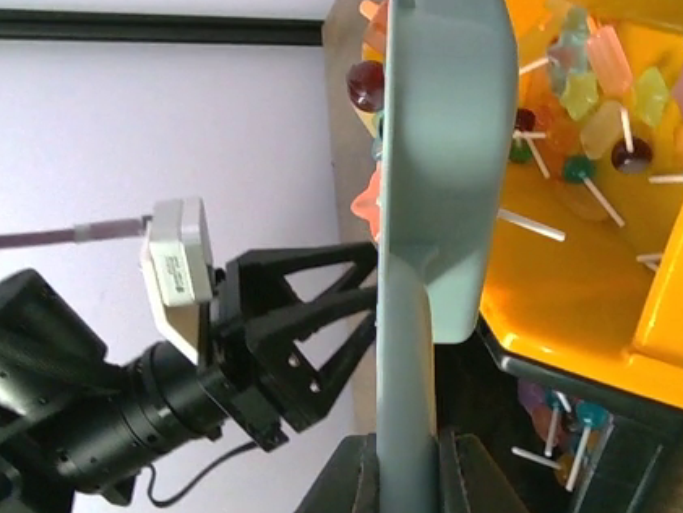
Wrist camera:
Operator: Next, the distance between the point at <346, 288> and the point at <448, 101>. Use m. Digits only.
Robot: 0.274
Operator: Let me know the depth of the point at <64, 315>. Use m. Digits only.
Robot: 0.341
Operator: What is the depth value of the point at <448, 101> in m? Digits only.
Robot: 0.109
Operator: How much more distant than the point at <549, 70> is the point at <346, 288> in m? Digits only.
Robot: 0.090
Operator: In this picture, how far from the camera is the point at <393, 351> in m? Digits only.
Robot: 0.099
